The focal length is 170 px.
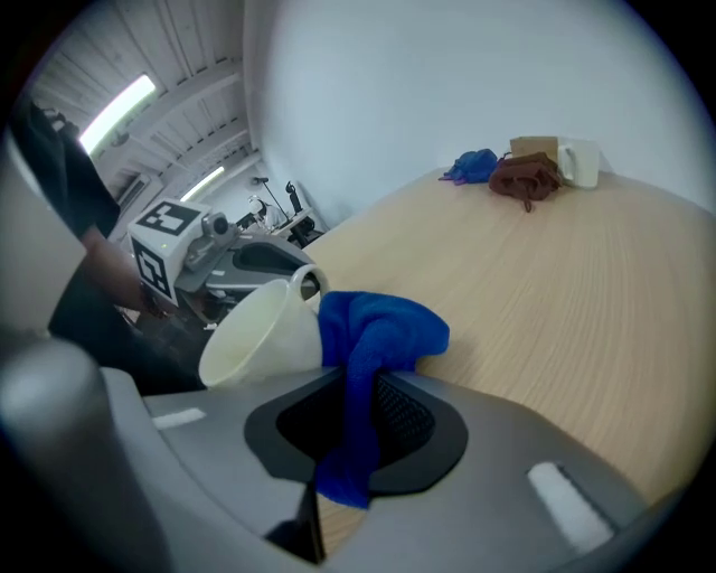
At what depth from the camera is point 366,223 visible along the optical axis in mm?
425

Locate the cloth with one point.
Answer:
(380, 326)

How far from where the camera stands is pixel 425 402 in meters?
0.061

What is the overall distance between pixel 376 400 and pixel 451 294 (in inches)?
4.69

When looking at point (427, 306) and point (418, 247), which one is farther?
point (418, 247)

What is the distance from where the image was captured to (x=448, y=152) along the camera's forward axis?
1.808 feet

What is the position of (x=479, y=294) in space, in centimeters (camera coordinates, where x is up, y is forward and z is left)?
(-1.1, 14.0, -11.3)

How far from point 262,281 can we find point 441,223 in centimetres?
28.0

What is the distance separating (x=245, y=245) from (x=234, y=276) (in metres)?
0.048

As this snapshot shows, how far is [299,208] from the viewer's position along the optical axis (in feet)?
8.659

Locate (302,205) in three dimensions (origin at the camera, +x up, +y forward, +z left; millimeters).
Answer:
(1403, 2787, 1014)

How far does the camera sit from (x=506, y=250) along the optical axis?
0.159 metres

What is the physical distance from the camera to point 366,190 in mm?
1221

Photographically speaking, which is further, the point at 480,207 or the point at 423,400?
the point at 480,207

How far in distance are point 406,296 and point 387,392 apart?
0.116 m

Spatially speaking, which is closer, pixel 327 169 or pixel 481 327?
pixel 481 327

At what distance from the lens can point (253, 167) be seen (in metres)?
3.388

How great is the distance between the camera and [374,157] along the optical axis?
91.3cm
